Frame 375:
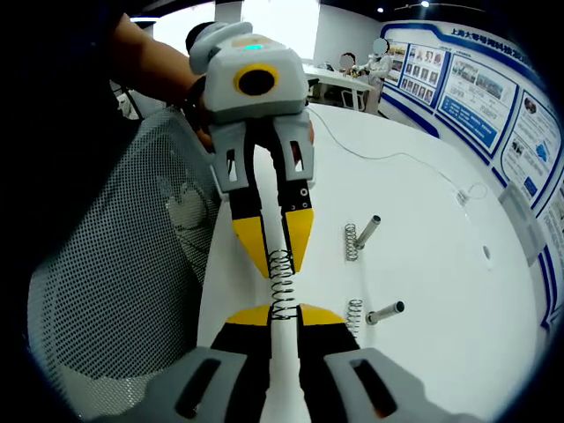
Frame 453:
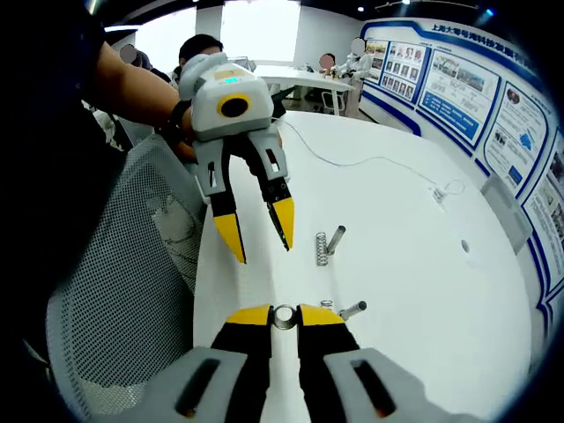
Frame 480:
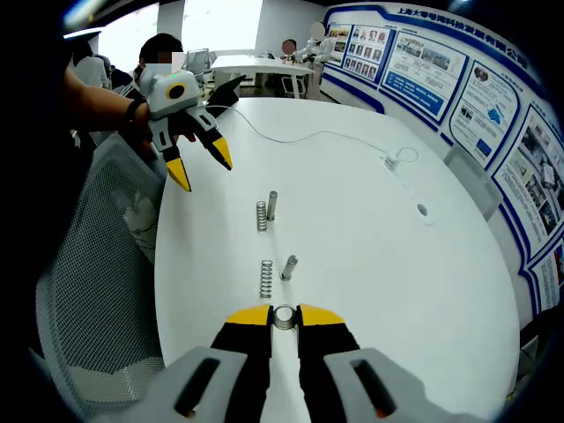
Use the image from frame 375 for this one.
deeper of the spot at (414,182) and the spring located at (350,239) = the spot at (414,182)
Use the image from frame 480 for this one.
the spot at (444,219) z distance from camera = 39.9 centimetres
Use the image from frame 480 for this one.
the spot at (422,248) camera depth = 32.1 centimetres
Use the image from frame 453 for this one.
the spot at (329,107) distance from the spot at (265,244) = 244.9 centimetres
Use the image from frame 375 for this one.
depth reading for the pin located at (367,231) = 21.1 centimetres
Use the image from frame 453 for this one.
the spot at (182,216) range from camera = 28.6 centimetres
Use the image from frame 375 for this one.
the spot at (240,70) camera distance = 8.2 centimetres
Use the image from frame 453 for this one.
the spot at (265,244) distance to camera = 27.7 centimetres
